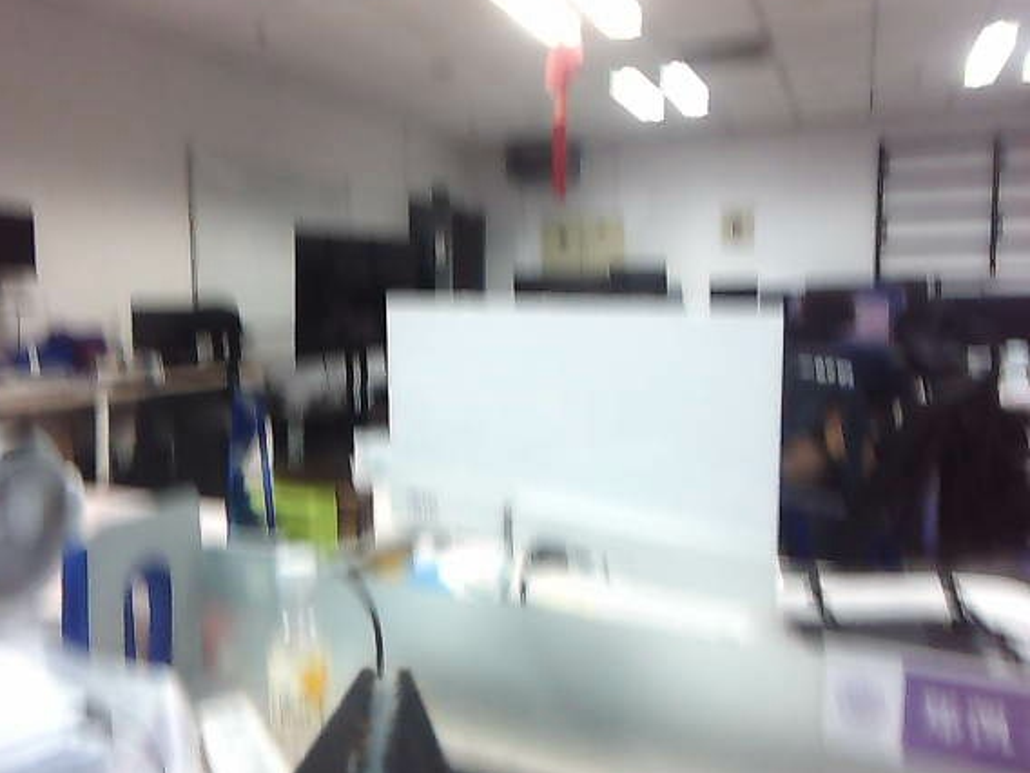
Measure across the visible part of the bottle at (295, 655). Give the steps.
Actual size ≈ 5.9 cm
Edge pixels: (269, 655), (329, 655)
Apparent size = 329 - 269 = 60 px
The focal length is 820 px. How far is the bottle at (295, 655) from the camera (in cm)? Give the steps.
Distance from the camera = focal length × actual size / apparent size = 820 × 5.9 / 60 = 80.6 cm
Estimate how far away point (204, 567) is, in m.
0.991
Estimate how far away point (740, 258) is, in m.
6.185
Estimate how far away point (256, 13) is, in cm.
468.6
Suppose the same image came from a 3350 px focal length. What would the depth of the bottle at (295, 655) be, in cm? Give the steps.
Distance from the camera = focal length × actual size / apparent size = 3350 × 5.9 / 60 = 329.4 cm
